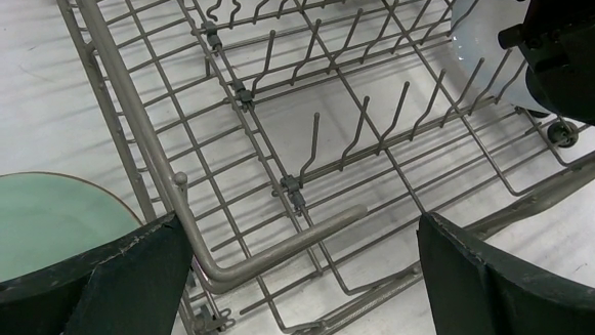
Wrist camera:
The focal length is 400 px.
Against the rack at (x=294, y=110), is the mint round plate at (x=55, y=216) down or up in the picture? down
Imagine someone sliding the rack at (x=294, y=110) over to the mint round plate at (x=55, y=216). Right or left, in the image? left
